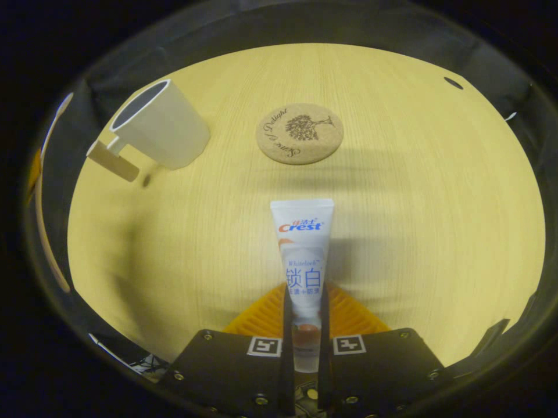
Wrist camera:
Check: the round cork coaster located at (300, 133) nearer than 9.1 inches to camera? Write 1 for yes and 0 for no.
1
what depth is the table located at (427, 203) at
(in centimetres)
The depth of the table located at (427, 203) is 13.9 centimetres.
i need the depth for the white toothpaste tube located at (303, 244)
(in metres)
The white toothpaste tube located at (303, 244) is at a depth of 0.117 metres.
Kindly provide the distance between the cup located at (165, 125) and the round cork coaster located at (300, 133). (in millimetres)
Between the cup located at (165, 125) and the round cork coaster located at (300, 133), the distance is 136 millimetres.
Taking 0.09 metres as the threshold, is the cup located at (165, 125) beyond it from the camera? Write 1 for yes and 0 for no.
1
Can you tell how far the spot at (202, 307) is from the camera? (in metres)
The spot at (202, 307) lies at roughly 0.154 metres from the camera.
